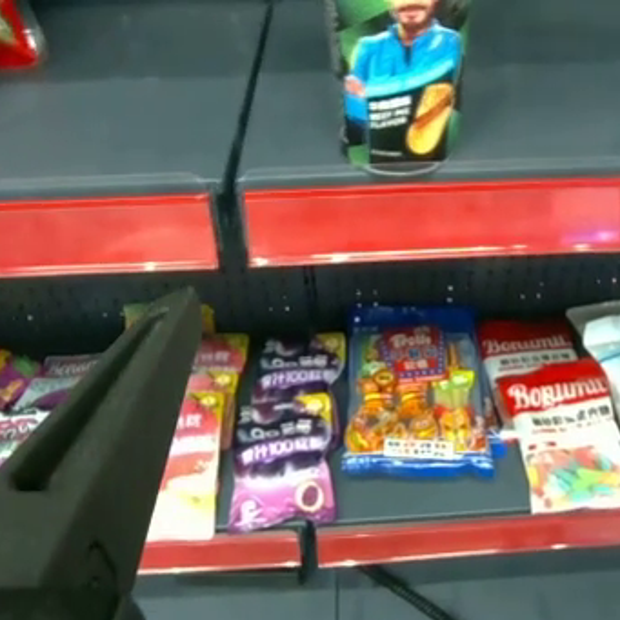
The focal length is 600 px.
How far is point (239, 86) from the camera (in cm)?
40.4
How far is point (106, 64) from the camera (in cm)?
43.6
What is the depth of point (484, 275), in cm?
76.5
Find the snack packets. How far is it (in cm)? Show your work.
Pixel: (419, 393)
Edges: (351, 392), (482, 392)
Span in the image = 482 - 351 = 131 px
True span: about 15.1 cm
Depth = focal length * true span / span in the image = 600 * 15.1 / 131 = 69.2 cm
